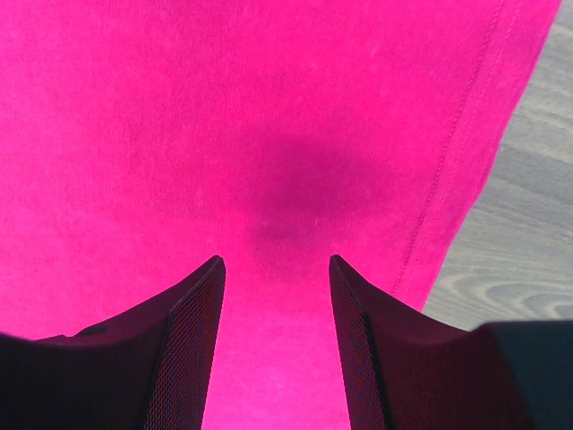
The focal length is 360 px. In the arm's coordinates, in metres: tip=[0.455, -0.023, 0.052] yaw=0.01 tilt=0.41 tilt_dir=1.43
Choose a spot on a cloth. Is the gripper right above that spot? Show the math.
Cloth: pixel (273, 136)
Going straight down, the gripper lands at: (274, 232)
Error right in the image ≈ 0.001 m
Error up in the image ≈ 0.047 m
Image right, in the arm's axes = (cos(yaw), sin(yaw)) = (cos(0.01), sin(0.01)) = (1.000, 0.010)
Image up, in the arm's axes = (-sin(yaw), cos(yaw)) = (-0.010, 1.000)
Move = error right * image right + error up * image up = 0.001 * (1.000, 0.010) + 0.047 * (-0.010, 1.000) = (0.001, 0.047) m
Target = tip + move = (0.455, -0.023) + (0.001, 0.047) = (0.456, 0.024) m
Distance to move = sqrt(0.001^2 + 0.047^2) = 0.047 m
Lined up (within 0.02 m)? 0.047 >= 0.02, so no
